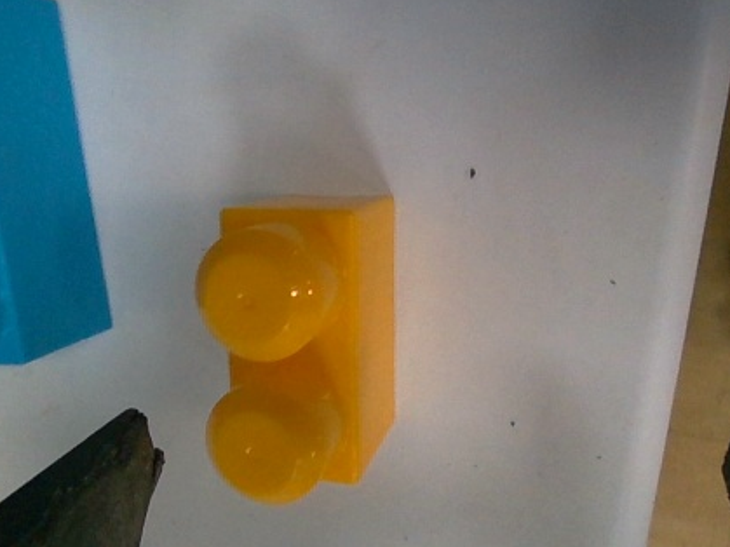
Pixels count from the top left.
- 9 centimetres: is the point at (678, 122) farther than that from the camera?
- Yes
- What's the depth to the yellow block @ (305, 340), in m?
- 0.132 metres
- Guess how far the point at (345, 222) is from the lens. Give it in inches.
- 5.6 inches
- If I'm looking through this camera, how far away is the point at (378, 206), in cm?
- 15.9 centimetres
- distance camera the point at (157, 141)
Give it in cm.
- 19.0 centimetres
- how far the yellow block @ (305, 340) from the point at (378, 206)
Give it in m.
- 0.042 metres
